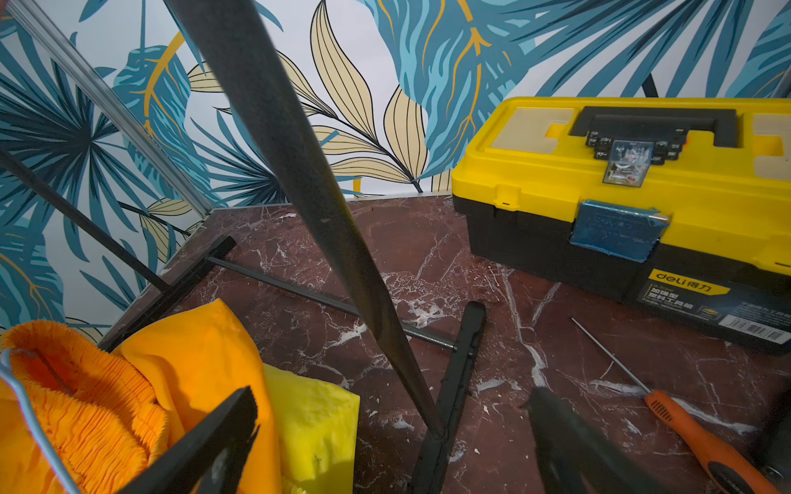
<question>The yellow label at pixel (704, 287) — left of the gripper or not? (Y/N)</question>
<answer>N</answer>
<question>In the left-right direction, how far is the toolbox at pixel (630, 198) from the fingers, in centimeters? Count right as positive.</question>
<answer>+21.8</answer>
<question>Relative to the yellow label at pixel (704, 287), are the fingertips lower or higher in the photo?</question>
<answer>lower</answer>
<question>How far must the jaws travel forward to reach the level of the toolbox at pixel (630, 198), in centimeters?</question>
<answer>18.1</answer>
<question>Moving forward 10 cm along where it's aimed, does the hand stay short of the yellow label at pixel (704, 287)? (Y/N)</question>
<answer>Y</answer>
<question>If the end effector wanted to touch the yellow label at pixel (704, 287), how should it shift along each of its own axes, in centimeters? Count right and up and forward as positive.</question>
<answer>[+30.5, -6.8, +16.3]</answer>
